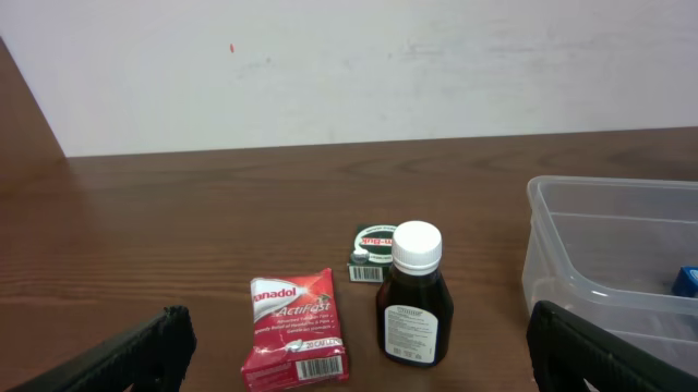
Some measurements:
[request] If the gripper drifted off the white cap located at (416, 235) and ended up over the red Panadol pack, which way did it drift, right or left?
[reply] Left
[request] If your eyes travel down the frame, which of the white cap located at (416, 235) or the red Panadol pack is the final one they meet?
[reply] The red Panadol pack
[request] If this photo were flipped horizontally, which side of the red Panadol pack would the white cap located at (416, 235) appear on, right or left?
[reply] Left
